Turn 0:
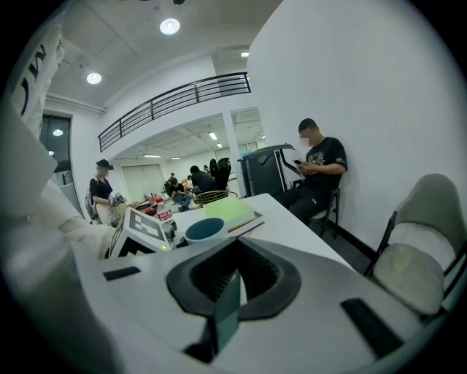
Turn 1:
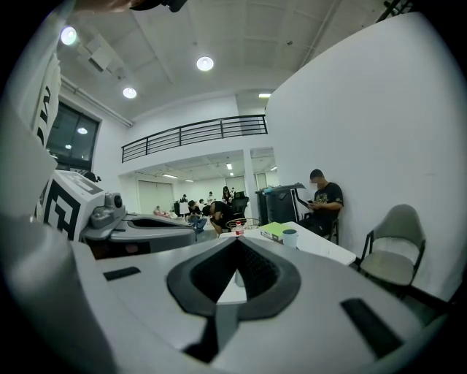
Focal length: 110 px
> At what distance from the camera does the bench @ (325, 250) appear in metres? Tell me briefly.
Somewhere near 0.43 m.
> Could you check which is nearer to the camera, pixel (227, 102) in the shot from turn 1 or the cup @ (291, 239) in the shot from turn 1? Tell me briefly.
the cup @ (291, 239) in the shot from turn 1
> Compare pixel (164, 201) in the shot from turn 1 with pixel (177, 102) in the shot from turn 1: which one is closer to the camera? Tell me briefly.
Pixel (177, 102) in the shot from turn 1 is nearer.
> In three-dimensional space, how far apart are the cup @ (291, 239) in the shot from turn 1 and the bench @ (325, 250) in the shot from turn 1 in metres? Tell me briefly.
About 0.21 m.
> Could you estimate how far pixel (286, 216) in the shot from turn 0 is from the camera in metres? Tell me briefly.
I'd say 0.38 m.
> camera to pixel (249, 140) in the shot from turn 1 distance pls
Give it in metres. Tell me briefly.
Close to 3.43 m.
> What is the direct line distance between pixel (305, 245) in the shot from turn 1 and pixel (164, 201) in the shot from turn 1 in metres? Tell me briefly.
~7.88 m
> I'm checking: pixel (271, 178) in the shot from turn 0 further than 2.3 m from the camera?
nope
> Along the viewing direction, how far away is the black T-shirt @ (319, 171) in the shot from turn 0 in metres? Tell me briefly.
0.77 m.
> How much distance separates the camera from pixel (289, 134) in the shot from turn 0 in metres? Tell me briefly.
The depth is 1.54 m.
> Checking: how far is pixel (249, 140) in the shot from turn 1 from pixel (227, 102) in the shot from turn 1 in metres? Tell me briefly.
Estimated: 2.00 m.
